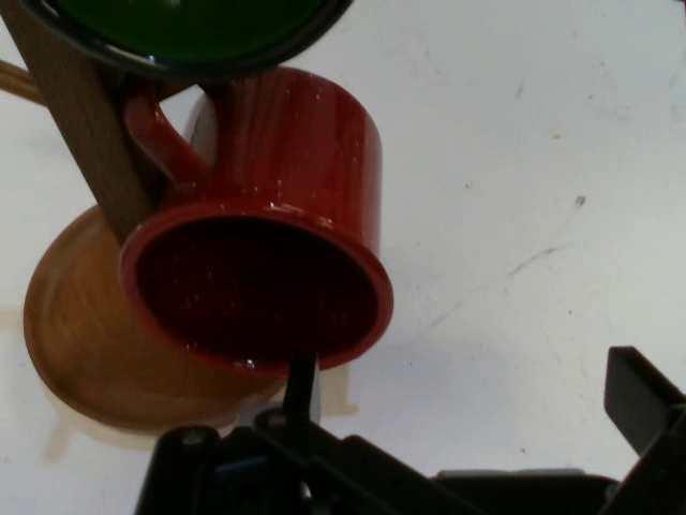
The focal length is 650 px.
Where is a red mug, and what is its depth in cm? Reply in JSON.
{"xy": [253, 268], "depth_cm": 28.8}
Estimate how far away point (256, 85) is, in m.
0.252
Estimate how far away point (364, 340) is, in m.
0.246
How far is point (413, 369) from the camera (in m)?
0.310
